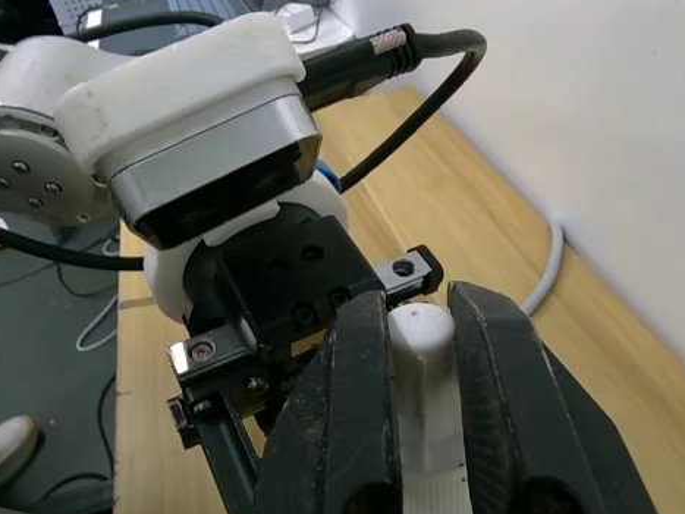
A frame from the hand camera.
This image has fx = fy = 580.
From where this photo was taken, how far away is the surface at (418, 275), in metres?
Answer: roughly 0.155 meters
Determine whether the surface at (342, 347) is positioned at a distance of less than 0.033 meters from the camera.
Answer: no
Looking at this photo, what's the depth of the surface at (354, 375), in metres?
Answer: roughly 0.073 meters
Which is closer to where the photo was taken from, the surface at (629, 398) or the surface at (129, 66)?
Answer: the surface at (129, 66)
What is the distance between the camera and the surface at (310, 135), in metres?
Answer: roughly 0.110 meters
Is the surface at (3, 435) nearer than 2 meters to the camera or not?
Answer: yes
